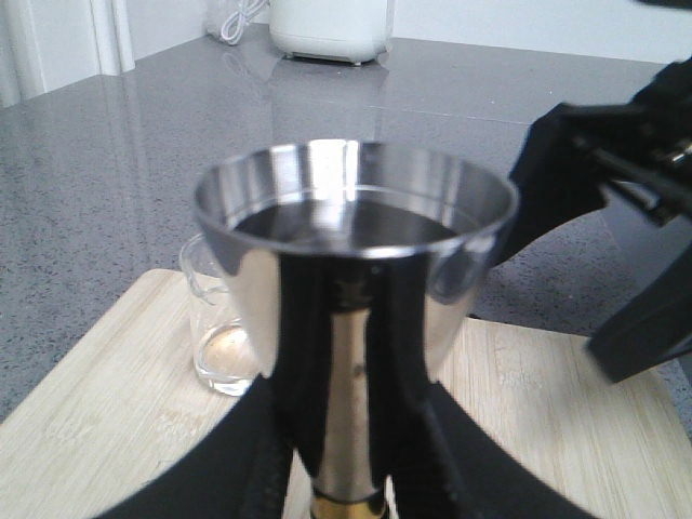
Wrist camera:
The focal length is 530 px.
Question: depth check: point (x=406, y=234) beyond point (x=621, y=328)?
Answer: nope

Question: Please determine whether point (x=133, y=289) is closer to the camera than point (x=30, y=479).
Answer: nope

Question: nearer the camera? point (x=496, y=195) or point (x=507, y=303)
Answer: point (x=496, y=195)

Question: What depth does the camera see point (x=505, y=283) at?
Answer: 36.0 cm

